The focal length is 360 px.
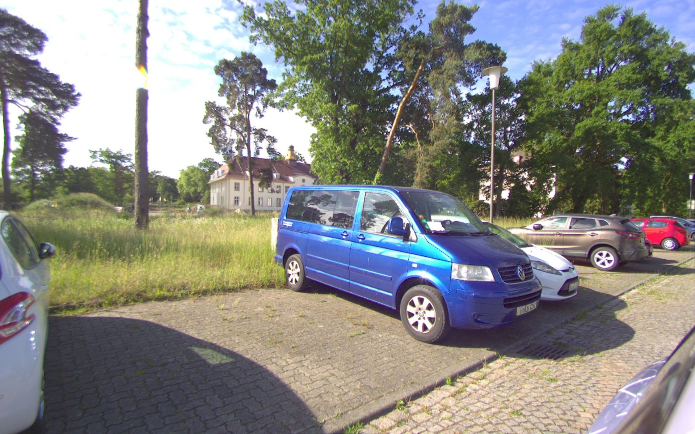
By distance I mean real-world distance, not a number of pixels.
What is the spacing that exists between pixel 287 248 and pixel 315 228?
111cm

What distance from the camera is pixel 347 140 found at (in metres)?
36.0

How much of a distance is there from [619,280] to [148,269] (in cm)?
1047

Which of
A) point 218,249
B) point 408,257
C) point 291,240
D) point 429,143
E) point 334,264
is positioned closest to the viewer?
point 408,257

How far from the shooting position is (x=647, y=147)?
130 feet

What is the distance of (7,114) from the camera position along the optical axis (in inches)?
1333

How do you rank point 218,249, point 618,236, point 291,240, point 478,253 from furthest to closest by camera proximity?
1. point 618,236
2. point 218,249
3. point 291,240
4. point 478,253

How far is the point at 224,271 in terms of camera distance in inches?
286

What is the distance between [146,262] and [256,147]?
1779 inches

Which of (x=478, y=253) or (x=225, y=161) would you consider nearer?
(x=478, y=253)

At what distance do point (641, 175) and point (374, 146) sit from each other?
31180 millimetres

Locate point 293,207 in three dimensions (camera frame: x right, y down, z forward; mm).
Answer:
(-940, -105, 6894)

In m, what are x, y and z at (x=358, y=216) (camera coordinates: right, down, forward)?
(0.24, 0.05, 5.44)

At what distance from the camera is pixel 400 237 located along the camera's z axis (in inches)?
187

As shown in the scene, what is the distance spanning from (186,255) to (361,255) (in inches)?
165

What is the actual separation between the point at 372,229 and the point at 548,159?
4302cm

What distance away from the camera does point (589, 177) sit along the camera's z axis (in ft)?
141

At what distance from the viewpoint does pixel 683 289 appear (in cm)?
774

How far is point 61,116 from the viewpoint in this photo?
124 feet

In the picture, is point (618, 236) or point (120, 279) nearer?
point (120, 279)

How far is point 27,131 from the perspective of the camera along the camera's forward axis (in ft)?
120

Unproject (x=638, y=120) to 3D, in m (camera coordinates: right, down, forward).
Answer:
(39.50, -11.84, 47.98)
